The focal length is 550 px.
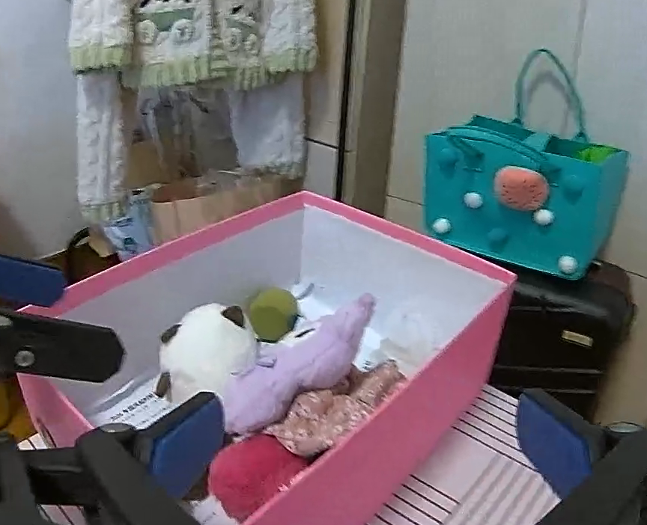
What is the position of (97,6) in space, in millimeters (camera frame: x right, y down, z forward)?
(-430, -479, 911)

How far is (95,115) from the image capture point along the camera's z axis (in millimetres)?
1064

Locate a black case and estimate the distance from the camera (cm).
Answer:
(569, 333), 83.7 cm

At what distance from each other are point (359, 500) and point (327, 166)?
1199 mm

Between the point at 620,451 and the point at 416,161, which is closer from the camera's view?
the point at 620,451

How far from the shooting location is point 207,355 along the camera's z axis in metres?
0.358

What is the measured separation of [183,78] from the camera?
3.473ft

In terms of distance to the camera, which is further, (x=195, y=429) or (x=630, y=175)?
(x=630, y=175)

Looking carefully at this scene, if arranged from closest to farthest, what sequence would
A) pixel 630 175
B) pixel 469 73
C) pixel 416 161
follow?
pixel 630 175 < pixel 469 73 < pixel 416 161

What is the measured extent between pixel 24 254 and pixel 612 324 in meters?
1.624

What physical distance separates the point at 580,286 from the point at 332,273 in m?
0.545

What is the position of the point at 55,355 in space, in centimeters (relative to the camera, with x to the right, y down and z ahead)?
(-8.2, 2.8, 15.5)

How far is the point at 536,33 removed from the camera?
2.942 ft

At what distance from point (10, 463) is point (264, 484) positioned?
0.778 feet

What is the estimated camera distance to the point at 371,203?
4.735ft

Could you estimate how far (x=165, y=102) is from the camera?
5.337ft

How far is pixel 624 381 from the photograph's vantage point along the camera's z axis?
102.8 centimetres

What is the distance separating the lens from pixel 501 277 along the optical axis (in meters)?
0.388
